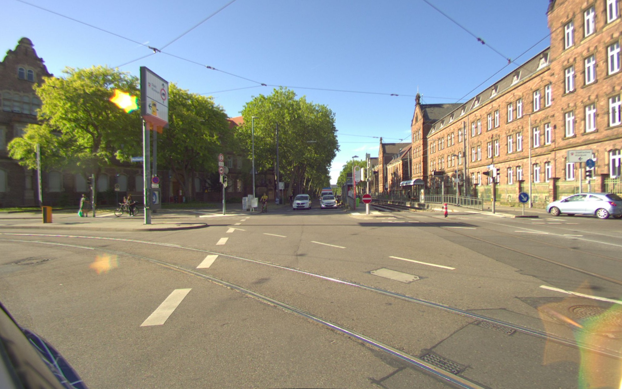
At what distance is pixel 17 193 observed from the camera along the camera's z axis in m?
39.3

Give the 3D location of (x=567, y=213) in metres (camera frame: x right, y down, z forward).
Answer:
(15.74, 1.17, 19.51)

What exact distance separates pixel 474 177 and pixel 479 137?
20.0 ft

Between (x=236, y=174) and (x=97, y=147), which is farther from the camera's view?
(x=236, y=174)

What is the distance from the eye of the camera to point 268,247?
9345 millimetres

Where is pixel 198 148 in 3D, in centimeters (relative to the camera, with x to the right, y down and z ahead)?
(-1106, -445, 3327)

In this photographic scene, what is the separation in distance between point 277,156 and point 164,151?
46.7ft

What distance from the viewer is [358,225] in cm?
1619

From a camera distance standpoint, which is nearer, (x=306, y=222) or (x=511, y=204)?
(x=306, y=222)

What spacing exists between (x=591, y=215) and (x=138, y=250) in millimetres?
22987

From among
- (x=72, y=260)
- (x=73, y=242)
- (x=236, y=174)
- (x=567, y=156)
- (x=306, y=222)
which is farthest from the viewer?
(x=236, y=174)

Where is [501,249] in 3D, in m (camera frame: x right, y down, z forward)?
(5.21, 1.45, 8.64)

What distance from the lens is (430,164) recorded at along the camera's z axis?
70.6 meters

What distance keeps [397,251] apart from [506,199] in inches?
1298

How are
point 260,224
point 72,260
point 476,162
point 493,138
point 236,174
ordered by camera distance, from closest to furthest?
1. point 72,260
2. point 260,224
3. point 493,138
4. point 476,162
5. point 236,174

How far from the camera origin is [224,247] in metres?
9.57

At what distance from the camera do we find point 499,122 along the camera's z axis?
42.0 meters

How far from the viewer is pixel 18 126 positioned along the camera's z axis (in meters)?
38.7

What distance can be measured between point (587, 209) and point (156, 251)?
73.4ft

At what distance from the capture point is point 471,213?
24.9 meters

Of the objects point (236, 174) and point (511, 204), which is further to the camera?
point (236, 174)

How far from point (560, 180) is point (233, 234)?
28.3 m

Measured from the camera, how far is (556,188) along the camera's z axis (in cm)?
2719
